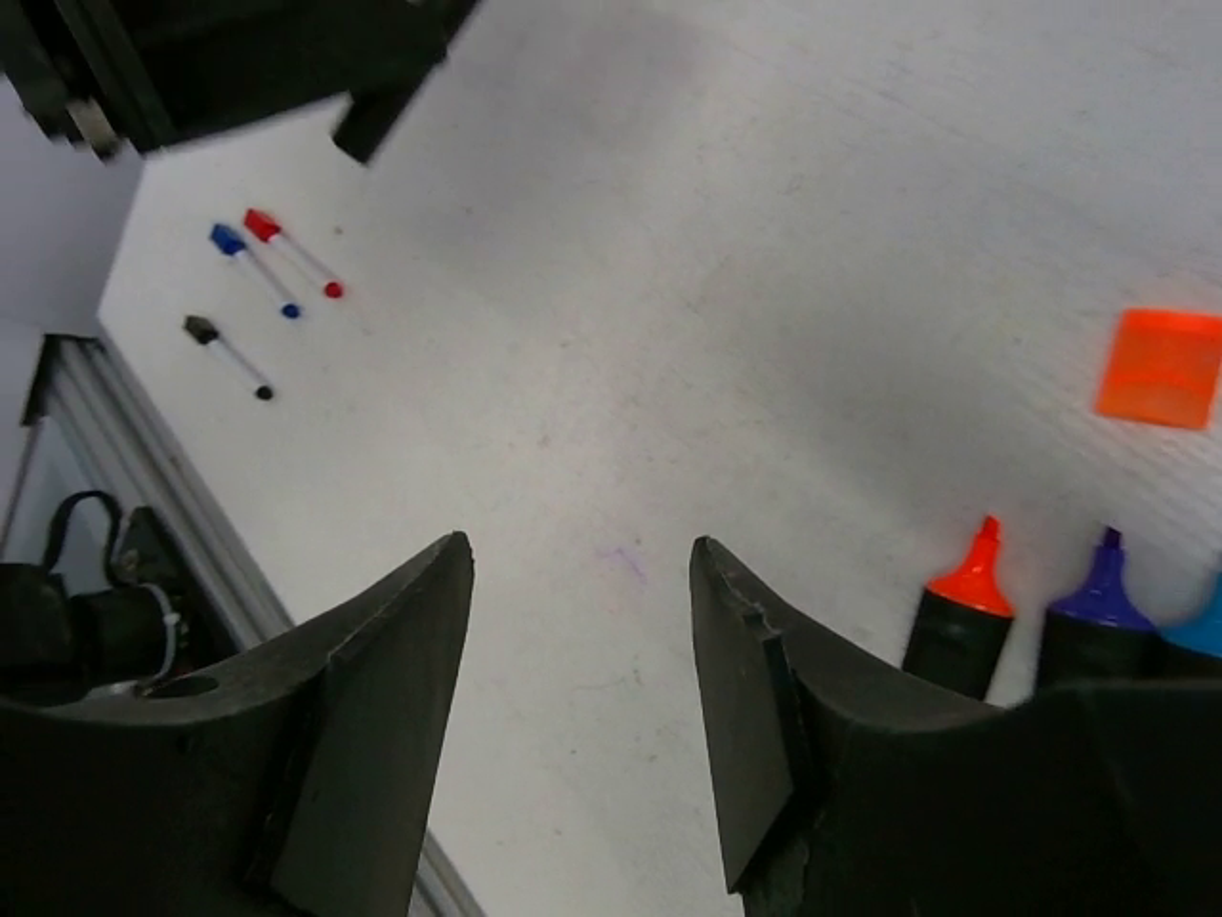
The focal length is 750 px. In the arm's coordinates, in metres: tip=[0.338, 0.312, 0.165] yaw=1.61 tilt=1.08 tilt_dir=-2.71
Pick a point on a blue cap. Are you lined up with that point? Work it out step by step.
Blue cap: pixel (1100, 600)
Going straight down, the gripper lands at: (830, 539)
Offset right in the picture ≈ 0.082 m
Offset up in the picture ≈ -0.015 m
Picture right, in the arm's axes = (cos(yaw), sin(yaw)) = (cos(1.61), sin(1.61)) = (-0.039, 0.999)
Picture up, in the arm's axes = (-sin(yaw), cos(yaw)) = (-0.999, -0.039)
Move = offset right * picture right + offset up * picture up = 0.082 * (-0.039, 0.999) + (-0.015) * (-0.999, -0.039) = (0.012, 0.083) m
New position = tip + move = (0.338, 0.312) + (0.012, 0.083) = (0.350, 0.395) m
Length of the move = sqrt(0.012^2 + 0.083^2) = 0.084 m
Lined up (within 0.02 m)? 0.084 >= 0.02, so no
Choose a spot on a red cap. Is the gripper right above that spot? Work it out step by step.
Red cap: pixel (969, 587)
Going straight down, the gripper lands at: (830, 539)
Offset right in the picture ≈ 0.048 m
Offset up in the picture ≈ -0.013 m
Picture right, in the arm's axes = (cos(yaw), sin(yaw)) = (cos(1.61), sin(1.61)) = (-0.039, 0.999)
Picture up, in the arm's axes = (-sin(yaw), cos(yaw)) = (-0.999, -0.039)
Move = offset right * picture right + offset up * picture up = 0.048 * (-0.039, 0.999) + (-0.013) * (-0.999, -0.039) = (0.011, 0.048) m
New position = tip + move = (0.338, 0.312) + (0.011, 0.048) = (0.349, 0.360) m
Length of the move = sqrt(0.011^2 + 0.048^2) = 0.049 m
Lined up (within 0.02 m)? 0.049 >= 0.02, so no
